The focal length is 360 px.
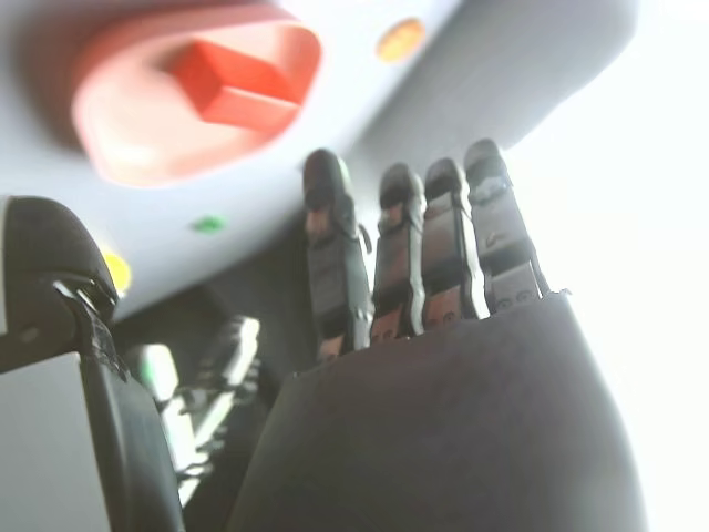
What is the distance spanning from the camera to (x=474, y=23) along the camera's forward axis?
303 millimetres

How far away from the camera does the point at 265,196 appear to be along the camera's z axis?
47.7 centimetres

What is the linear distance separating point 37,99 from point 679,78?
40.1cm

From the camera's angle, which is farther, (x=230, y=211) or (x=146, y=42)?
(x=230, y=211)

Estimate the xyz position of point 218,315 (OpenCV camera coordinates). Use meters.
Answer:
(-0.336, 0.068, 0.765)

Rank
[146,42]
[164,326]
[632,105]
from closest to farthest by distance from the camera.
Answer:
[146,42], [632,105], [164,326]

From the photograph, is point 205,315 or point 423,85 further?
point 205,315

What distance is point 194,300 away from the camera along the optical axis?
754 millimetres

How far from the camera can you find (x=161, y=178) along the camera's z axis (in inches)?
9.73

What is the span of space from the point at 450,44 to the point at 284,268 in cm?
59.4

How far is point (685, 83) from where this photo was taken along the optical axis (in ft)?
0.873

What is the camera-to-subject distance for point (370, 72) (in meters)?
0.318

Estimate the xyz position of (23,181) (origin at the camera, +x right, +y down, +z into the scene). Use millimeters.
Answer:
(-210, -60, 210)

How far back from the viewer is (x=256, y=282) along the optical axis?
31.33 inches

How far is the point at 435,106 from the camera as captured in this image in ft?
1.251

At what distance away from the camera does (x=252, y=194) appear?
1.441 ft

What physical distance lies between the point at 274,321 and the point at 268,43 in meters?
0.656

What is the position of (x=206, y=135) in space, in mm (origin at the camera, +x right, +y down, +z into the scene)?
(-122, -104, 258)

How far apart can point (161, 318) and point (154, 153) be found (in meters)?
0.586

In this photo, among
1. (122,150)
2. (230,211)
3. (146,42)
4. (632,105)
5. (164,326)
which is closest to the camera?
(146,42)

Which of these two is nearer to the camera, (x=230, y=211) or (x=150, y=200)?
(x=150, y=200)

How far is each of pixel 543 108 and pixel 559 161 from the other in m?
0.056

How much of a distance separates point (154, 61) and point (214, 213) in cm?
26.6
